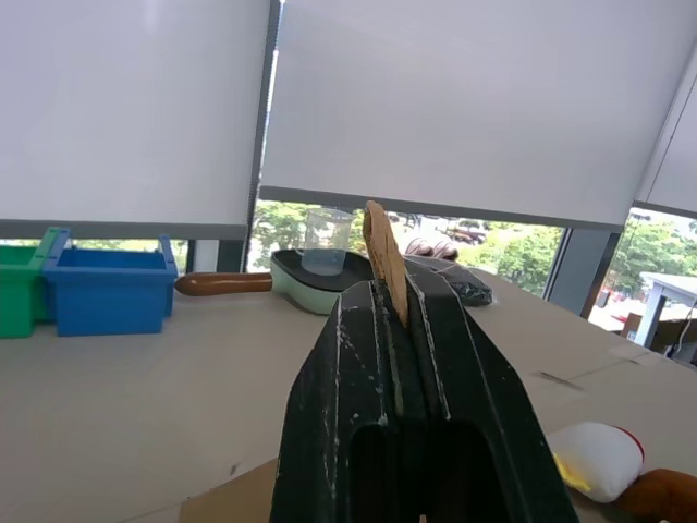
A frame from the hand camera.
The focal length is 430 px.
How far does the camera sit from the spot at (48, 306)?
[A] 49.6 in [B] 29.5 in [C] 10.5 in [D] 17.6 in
D

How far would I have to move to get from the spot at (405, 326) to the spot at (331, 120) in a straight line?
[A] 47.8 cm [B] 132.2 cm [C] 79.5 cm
C

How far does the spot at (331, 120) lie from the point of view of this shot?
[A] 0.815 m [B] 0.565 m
A

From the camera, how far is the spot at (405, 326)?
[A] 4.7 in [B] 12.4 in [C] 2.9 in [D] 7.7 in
C

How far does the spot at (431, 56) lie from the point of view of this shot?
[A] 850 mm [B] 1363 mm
A

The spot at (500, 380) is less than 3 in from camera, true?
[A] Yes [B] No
A

